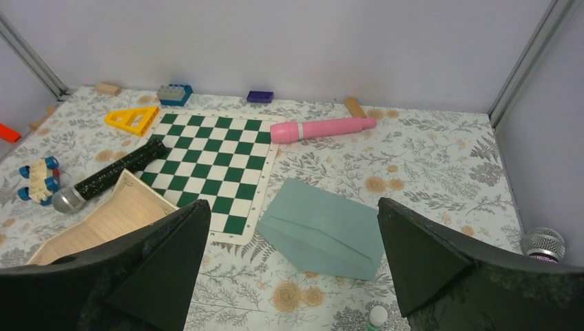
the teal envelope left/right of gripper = right
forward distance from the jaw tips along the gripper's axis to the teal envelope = 17.9 cm
